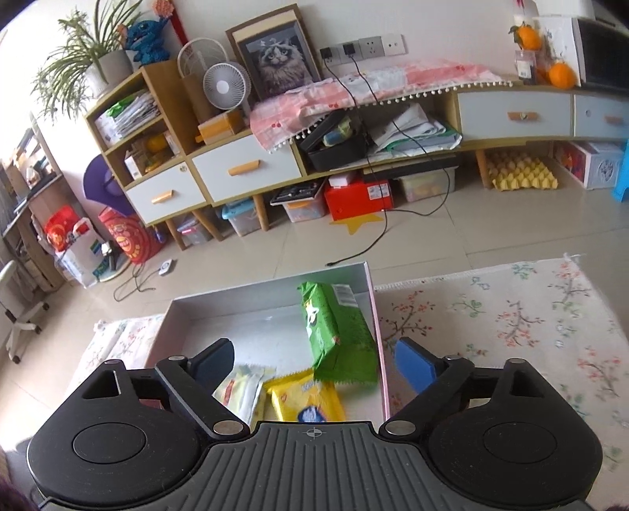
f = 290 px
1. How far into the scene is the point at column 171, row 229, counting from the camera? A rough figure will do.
1.21 metres
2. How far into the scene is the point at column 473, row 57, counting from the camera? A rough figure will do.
0.77 metres
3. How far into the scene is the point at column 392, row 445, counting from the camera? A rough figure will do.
0.05 metres
